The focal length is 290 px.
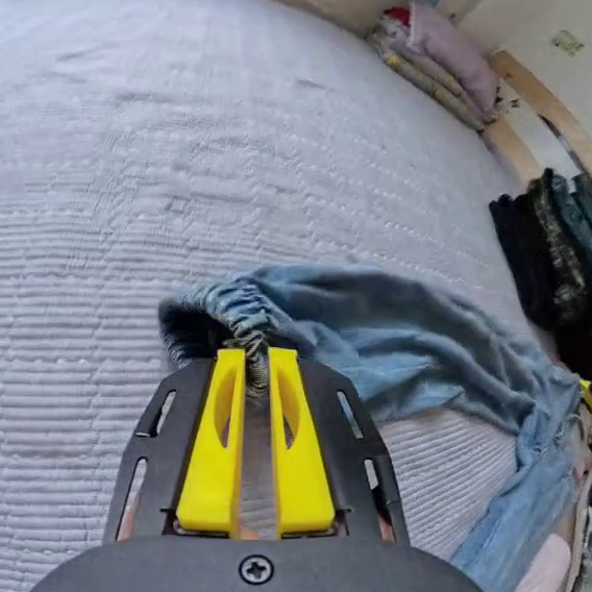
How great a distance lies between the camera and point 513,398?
1.563 ft

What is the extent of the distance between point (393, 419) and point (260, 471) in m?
0.189

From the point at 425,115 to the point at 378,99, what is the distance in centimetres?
38.3

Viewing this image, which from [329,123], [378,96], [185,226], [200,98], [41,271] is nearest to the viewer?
[41,271]

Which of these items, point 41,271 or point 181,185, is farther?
point 181,185

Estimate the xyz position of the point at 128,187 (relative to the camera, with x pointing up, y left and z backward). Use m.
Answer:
(0.142, 0.201, -0.316)

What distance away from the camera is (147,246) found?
0.297 metres

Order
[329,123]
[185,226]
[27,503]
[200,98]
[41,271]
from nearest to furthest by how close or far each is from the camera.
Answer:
[27,503] → [41,271] → [185,226] → [200,98] → [329,123]

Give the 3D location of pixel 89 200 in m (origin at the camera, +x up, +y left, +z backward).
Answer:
(0.121, 0.236, -0.284)

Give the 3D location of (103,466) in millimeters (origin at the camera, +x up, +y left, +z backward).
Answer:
(-142, 164, -188)

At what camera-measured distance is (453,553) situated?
31.4 cm

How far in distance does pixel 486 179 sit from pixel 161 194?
1392 millimetres

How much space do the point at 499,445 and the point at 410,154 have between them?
75.5 centimetres

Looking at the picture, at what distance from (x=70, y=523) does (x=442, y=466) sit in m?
0.475

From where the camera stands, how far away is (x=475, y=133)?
1574 millimetres

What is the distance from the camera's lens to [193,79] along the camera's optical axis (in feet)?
1.562

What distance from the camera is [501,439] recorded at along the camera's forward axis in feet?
1.545

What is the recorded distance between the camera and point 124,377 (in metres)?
0.231

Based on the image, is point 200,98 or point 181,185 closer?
point 181,185

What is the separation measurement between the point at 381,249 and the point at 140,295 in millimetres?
383

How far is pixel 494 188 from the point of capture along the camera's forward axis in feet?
3.913

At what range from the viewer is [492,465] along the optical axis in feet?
1.405

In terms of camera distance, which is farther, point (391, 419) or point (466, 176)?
point (466, 176)
